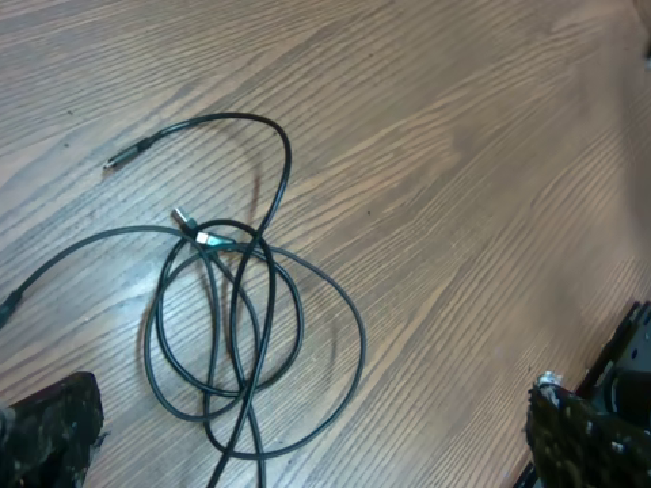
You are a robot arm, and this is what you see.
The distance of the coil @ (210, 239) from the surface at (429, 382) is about 24.4 centimeters.
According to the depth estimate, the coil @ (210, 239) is 34.1 centimeters from the camera.
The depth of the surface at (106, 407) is 29.8 centimeters.
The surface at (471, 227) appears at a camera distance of 48.2 centimeters.
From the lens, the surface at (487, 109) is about 53.0 centimeters away.
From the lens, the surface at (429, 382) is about 41.9 centimeters away.
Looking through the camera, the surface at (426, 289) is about 43.8 centimeters away.
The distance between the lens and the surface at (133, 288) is 32.0 centimeters.
